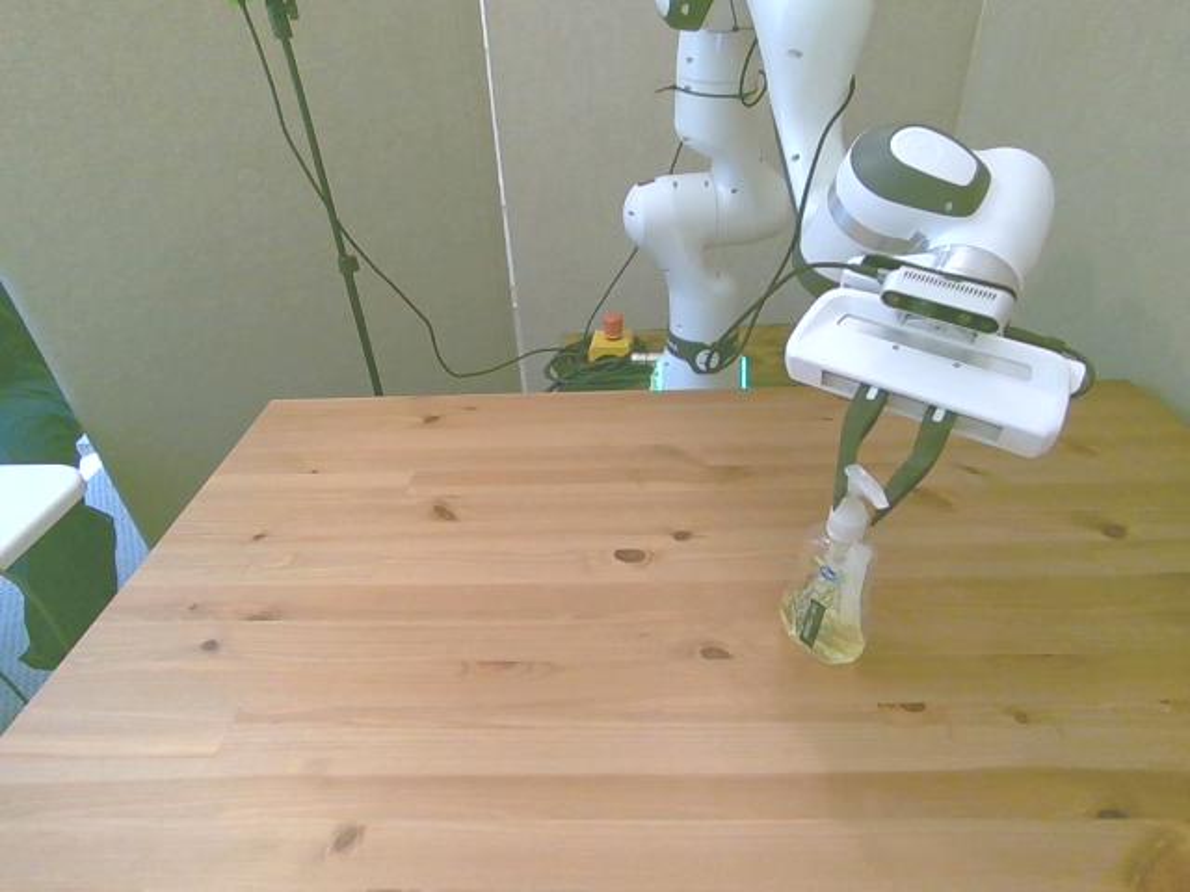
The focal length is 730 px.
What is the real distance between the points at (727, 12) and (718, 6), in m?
0.014
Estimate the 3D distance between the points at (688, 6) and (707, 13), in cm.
2.4
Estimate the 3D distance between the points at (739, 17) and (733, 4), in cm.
2.2
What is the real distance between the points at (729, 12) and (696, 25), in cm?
3.9
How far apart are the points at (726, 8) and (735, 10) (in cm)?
1.1
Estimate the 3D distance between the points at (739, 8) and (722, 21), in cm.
2.5
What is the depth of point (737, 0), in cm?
79.5
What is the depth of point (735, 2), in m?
0.798
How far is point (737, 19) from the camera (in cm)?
82.2
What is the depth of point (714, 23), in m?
0.829
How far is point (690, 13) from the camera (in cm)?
80.6
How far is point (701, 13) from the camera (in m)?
0.804
